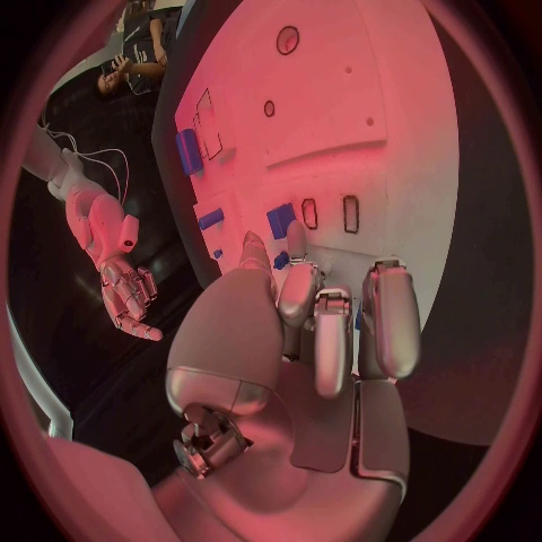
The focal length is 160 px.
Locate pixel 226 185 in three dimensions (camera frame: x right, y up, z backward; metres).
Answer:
(-0.068, 0.100, -0.201)

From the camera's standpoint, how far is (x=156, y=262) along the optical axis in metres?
0.951

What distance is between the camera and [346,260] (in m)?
0.131

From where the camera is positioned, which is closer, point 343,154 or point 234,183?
point 343,154

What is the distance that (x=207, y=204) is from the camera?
0.241 meters

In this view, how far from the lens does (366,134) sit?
0.072m

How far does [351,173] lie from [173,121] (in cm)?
37.6

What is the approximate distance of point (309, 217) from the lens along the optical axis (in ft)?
0.426

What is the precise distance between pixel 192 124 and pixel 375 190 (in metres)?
0.271

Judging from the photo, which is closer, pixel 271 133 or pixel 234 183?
pixel 271 133

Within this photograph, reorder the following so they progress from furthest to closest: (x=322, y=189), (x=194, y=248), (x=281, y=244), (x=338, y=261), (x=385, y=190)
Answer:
(x=194, y=248) → (x=281, y=244) → (x=338, y=261) → (x=322, y=189) → (x=385, y=190)

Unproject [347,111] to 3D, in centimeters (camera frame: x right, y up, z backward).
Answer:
(4.8, 8.4, -7.2)

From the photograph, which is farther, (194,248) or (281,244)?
(194,248)

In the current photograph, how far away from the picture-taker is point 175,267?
42.69 inches

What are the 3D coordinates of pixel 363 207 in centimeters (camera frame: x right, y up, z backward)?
(6.5, 3.8, -9.6)

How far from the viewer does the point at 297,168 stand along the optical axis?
123mm

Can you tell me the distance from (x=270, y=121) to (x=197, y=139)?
0.506 ft

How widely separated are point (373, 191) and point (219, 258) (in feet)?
0.879

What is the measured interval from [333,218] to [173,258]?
124.8 centimetres

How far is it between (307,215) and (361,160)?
0.059 metres

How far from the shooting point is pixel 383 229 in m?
0.093

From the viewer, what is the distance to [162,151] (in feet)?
1.117

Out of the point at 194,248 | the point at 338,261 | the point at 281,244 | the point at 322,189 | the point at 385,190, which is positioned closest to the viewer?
the point at 385,190
